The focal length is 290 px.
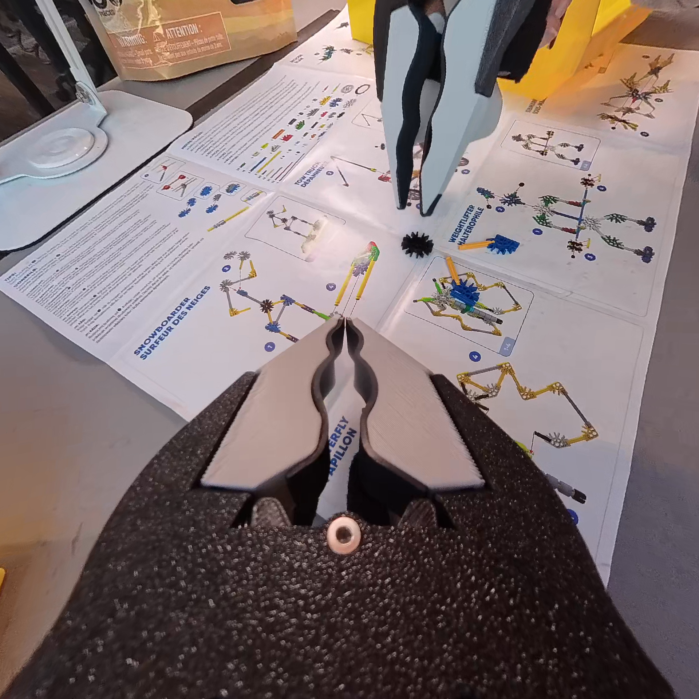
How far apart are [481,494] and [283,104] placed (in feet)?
1.343

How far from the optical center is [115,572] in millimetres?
50

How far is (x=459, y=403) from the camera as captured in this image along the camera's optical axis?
0.086 meters

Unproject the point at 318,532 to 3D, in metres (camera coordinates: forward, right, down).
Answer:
(0.053, -0.006, 0.033)

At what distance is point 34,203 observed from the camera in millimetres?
266

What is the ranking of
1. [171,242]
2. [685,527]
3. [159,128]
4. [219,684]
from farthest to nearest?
[159,128], [171,242], [685,527], [219,684]

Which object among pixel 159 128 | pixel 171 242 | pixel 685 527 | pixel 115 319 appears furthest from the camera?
pixel 159 128

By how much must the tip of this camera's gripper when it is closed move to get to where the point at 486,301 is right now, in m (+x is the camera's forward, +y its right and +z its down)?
(0.042, 0.091, -0.018)

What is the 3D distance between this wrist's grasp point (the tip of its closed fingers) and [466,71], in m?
0.142

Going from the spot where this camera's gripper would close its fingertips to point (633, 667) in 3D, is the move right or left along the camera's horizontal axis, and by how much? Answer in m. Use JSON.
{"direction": "right", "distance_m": 0.040}

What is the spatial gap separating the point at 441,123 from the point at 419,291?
96mm

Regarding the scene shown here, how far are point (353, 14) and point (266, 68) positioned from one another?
0.403 feet

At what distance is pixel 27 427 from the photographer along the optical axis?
175mm

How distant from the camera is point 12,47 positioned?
215.4cm

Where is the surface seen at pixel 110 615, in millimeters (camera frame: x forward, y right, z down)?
(45, -37, 41)

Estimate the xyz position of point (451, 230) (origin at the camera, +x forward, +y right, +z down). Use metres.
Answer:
(0.224, 0.078, -0.091)

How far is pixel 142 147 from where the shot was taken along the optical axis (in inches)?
11.76

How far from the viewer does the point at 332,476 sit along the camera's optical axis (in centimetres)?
15.3

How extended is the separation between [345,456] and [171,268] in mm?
192

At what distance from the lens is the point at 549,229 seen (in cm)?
21.8

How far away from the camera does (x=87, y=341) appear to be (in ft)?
0.655

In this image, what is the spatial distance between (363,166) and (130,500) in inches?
11.35

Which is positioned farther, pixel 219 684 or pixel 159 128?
pixel 159 128

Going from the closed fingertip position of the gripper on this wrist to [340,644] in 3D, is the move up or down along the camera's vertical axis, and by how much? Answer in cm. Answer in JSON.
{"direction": "down", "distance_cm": 5.5}

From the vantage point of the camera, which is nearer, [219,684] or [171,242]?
[219,684]

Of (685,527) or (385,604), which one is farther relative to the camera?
(685,527)

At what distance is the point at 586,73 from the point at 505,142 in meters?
0.154
